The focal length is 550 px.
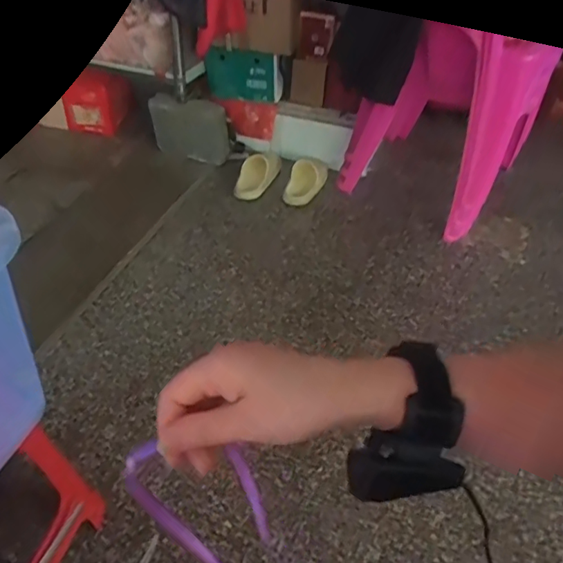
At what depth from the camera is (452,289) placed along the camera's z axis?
4.913 ft

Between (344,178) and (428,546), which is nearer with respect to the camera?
(428,546)

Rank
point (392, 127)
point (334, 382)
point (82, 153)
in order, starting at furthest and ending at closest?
point (392, 127)
point (82, 153)
point (334, 382)

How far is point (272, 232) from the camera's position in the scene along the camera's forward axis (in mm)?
1576

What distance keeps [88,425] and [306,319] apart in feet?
1.782

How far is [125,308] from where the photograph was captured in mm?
1344

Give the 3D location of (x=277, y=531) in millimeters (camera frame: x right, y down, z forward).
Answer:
(-8, 457, 999)

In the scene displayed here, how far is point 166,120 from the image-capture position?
5.553 ft

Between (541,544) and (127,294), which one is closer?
(541,544)

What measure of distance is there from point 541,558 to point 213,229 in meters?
1.097

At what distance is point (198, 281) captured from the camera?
1427 mm

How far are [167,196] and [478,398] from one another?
4.722ft

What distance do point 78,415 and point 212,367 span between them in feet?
3.081

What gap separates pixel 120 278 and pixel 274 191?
0.533 m

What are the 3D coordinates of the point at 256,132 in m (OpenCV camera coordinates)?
(-0.080, -0.473, 1.736)

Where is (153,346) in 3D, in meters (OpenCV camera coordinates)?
(-0.297, 0.150, 1.271)

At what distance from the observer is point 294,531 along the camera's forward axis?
99.8cm

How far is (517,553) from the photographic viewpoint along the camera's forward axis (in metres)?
0.991

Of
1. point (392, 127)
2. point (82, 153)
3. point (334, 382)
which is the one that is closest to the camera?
point (334, 382)

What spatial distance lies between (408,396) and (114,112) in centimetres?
171.0

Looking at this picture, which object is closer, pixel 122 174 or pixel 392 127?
pixel 122 174

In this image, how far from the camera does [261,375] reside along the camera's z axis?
313 millimetres

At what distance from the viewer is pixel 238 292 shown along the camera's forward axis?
139.4 cm
